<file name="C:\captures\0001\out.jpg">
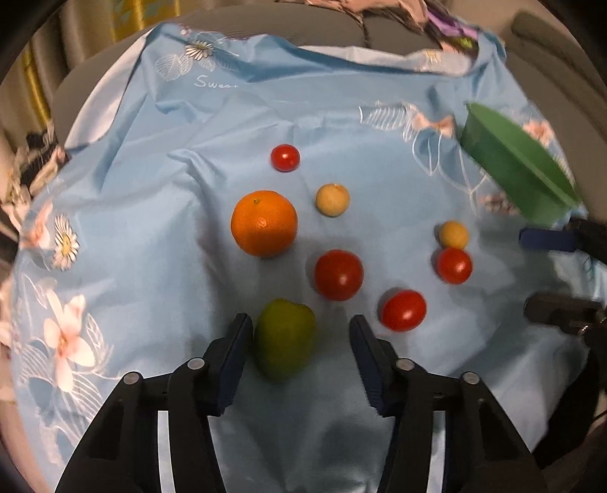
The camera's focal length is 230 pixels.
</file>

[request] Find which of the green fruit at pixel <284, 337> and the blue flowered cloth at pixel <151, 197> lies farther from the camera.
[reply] the blue flowered cloth
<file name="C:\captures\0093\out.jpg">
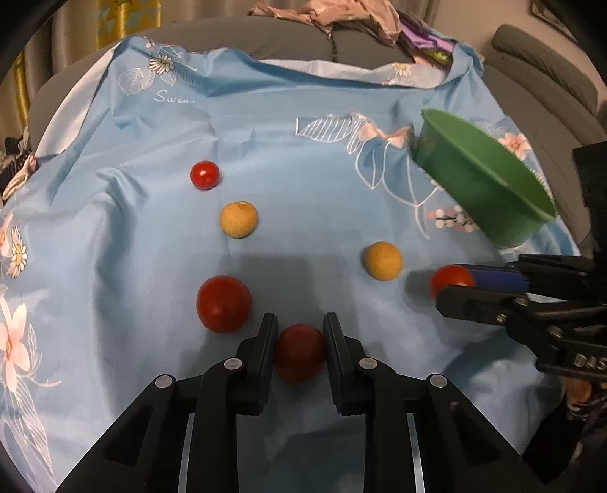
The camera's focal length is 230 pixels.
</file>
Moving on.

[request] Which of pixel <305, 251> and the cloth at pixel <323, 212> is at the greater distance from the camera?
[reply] the cloth at pixel <323, 212>
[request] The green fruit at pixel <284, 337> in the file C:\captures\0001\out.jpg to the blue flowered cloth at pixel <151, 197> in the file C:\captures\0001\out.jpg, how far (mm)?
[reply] 144 mm
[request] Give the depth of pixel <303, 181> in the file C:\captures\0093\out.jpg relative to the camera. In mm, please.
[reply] 211 mm
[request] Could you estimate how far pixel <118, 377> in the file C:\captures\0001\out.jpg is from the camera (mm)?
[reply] 110 mm
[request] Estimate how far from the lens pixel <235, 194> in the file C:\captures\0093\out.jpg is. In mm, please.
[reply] 191 mm
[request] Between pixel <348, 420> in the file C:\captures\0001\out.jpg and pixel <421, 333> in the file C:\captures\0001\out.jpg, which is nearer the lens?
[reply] pixel <348, 420> in the file C:\captures\0001\out.jpg
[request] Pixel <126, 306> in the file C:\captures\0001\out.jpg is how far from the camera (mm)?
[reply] 137 mm
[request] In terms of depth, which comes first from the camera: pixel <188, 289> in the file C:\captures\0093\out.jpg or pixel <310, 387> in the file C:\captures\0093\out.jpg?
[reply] pixel <310, 387> in the file C:\captures\0093\out.jpg
